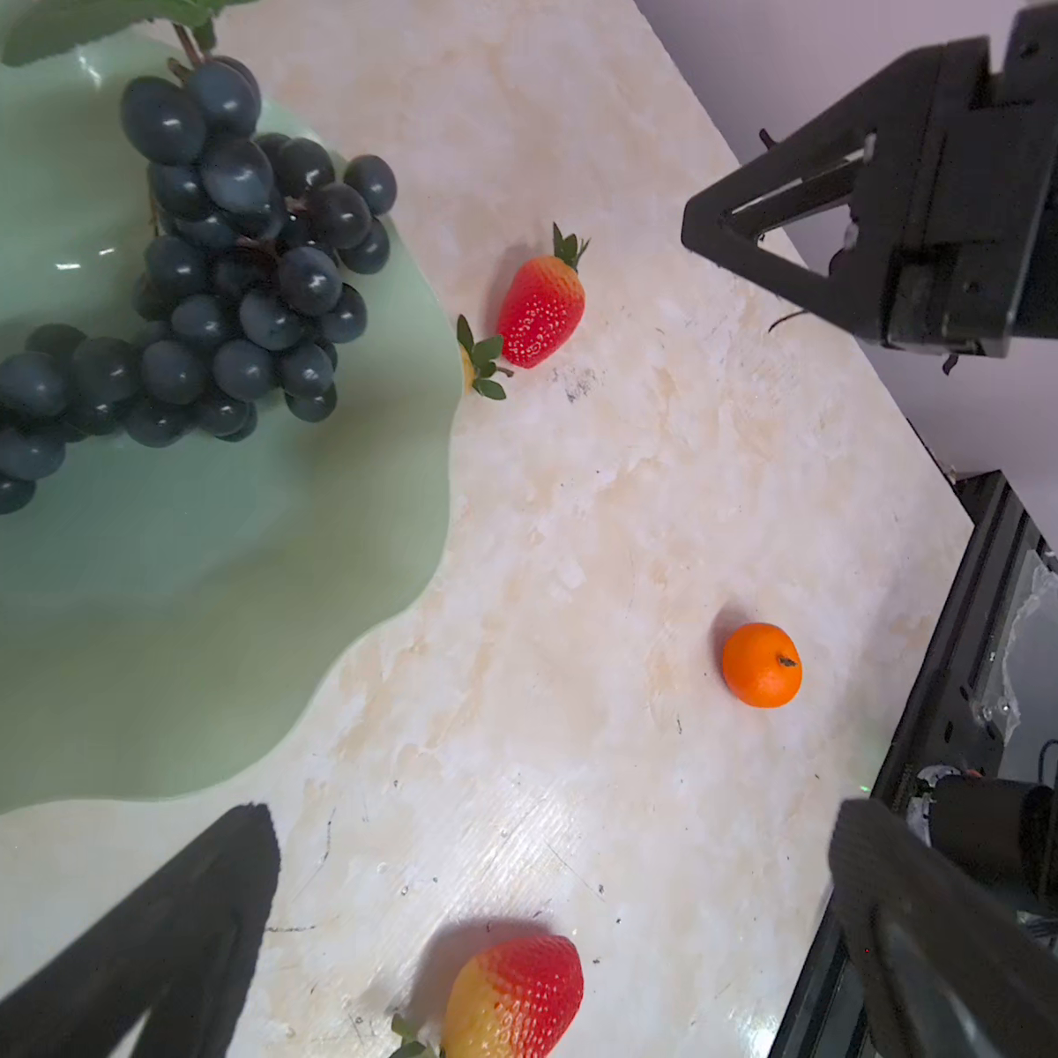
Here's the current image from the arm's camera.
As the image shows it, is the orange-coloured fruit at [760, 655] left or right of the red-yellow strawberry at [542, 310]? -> right
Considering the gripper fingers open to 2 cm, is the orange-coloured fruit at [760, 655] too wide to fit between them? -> yes
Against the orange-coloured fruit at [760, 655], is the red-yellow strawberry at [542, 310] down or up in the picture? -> up
